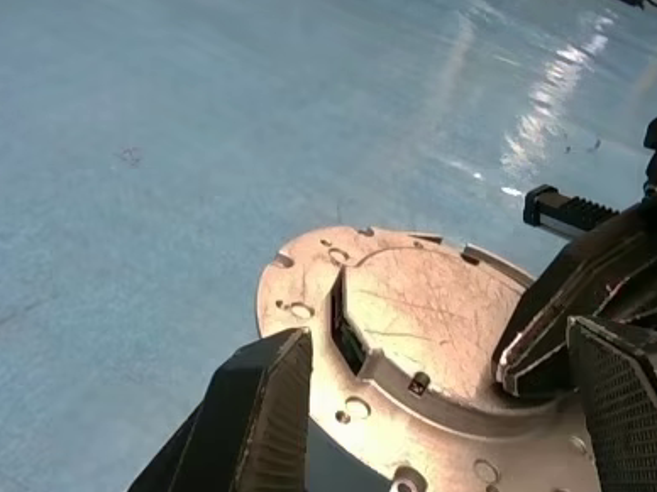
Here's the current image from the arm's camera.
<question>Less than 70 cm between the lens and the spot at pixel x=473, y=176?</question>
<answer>yes</answer>
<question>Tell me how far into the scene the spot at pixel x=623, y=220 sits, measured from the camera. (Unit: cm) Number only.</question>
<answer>16.1</answer>
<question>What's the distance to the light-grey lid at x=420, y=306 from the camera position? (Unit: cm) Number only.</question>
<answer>15.4</answer>
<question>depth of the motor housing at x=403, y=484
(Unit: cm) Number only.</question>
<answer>12.5</answer>
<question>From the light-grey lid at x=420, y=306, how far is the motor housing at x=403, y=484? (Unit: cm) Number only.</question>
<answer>4.3</answer>
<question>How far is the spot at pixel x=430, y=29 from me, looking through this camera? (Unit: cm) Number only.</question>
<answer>48.0</answer>
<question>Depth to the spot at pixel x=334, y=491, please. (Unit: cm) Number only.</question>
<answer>13.7</answer>
